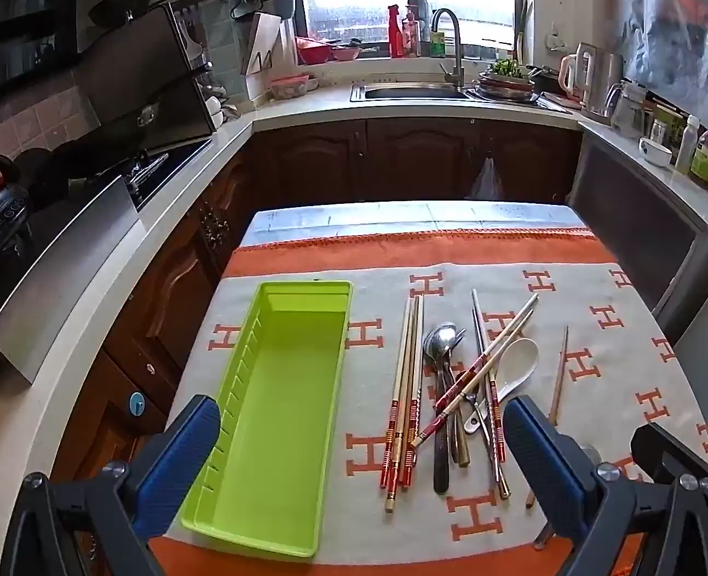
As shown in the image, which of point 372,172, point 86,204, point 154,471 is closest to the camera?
point 154,471

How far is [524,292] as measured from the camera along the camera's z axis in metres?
0.43

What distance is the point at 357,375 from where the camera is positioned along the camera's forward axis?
35.6 cm

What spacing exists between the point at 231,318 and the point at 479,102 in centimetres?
97.4

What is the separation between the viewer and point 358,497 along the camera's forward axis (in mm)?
257

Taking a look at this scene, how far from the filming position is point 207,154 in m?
0.71

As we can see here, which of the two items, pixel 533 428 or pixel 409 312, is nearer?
pixel 533 428

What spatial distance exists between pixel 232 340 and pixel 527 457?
0.38 metres

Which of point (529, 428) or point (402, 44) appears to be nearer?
point (529, 428)

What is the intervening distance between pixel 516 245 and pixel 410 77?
114.2 cm

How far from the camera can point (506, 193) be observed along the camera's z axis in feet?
3.46

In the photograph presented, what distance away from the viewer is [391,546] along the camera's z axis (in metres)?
0.22

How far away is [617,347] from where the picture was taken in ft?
1.11

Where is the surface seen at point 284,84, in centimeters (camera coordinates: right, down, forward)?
(-26.8, -78.7, 110.7)

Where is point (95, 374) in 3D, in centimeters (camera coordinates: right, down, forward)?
(-34.2, 10.8, 33.7)

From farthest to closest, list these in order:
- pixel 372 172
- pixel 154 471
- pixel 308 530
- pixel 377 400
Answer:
pixel 372 172 > pixel 377 400 > pixel 308 530 > pixel 154 471

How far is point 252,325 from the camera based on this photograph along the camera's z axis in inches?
14.97

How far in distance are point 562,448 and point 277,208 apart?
1.14m

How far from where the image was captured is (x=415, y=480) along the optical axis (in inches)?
10.38

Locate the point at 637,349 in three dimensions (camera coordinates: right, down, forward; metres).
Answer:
(0.383, 0.078, 0.329)

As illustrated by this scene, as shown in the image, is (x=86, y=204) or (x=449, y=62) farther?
(x=449, y=62)

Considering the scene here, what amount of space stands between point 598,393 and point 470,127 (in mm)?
879

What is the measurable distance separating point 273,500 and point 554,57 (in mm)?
1781
